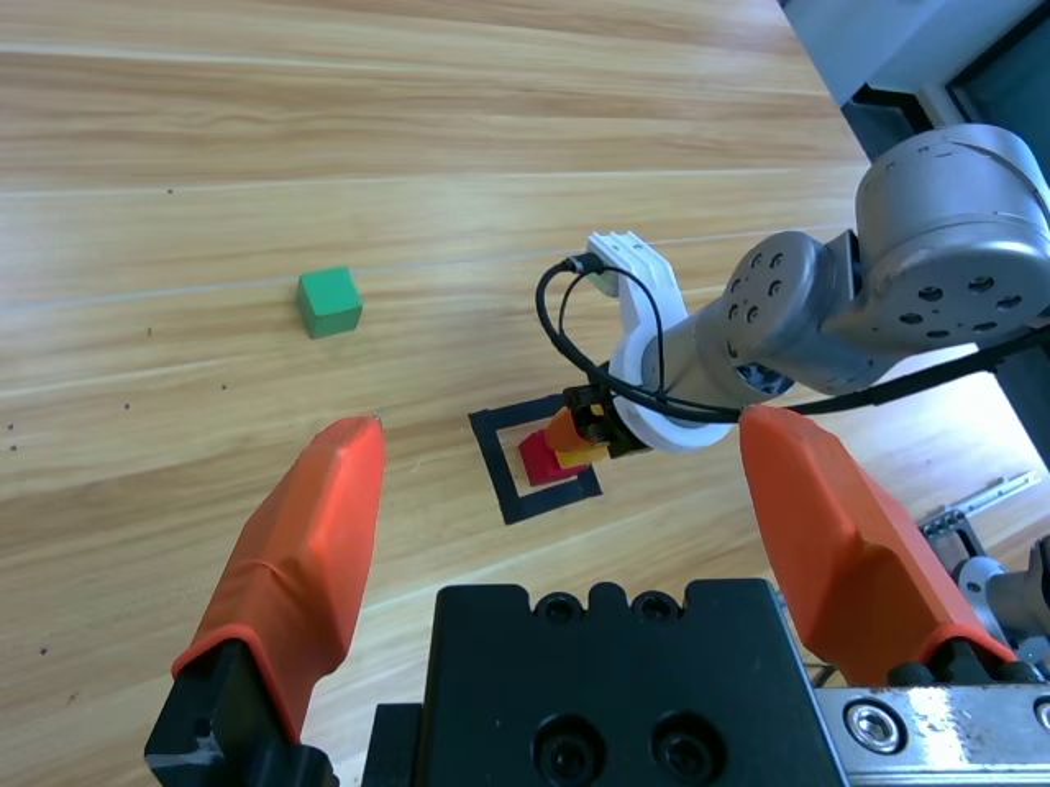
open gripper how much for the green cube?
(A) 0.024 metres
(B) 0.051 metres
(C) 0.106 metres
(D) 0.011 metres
B
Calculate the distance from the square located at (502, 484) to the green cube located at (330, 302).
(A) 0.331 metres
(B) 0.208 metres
B
